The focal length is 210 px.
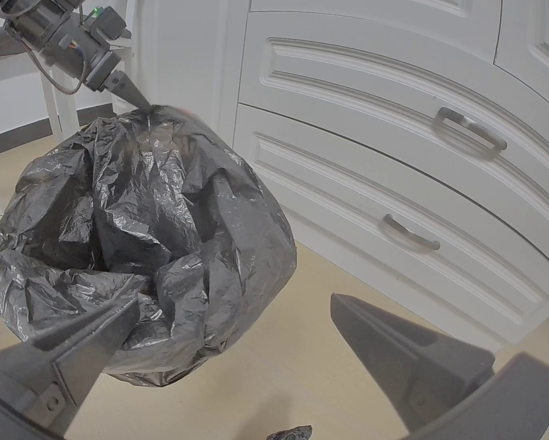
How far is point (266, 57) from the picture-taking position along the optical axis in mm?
310

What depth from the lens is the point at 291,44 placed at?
279mm

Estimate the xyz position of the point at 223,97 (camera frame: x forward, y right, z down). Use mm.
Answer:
(399, -104, -269)

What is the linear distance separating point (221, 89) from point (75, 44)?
0.317m

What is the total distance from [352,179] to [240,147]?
0.249 m

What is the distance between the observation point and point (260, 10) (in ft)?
0.861

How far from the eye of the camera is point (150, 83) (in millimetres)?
497

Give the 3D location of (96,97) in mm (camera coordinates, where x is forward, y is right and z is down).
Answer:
(738, -936, -653)

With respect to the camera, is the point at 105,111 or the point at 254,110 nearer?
the point at 254,110

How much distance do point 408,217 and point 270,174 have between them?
27.5cm

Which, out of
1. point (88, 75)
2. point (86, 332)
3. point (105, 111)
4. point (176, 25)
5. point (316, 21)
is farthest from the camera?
point (105, 111)

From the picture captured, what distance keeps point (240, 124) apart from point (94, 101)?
1.031 metres

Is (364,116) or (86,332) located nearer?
(86,332)

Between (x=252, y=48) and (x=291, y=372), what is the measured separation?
0.553 metres

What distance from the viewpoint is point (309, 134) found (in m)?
0.352

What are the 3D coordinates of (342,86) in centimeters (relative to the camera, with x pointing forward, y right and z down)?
(28.3, 11.3, -20.0)

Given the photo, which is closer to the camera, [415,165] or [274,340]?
[415,165]

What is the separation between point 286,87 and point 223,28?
0.194 m

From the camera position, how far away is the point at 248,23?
0.930 ft

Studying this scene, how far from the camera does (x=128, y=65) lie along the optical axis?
425mm

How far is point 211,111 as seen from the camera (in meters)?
0.436

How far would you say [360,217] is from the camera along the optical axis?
0.379 meters

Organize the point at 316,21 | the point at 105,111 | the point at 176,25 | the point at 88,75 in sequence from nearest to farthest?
the point at 88,75 < the point at 316,21 < the point at 176,25 < the point at 105,111
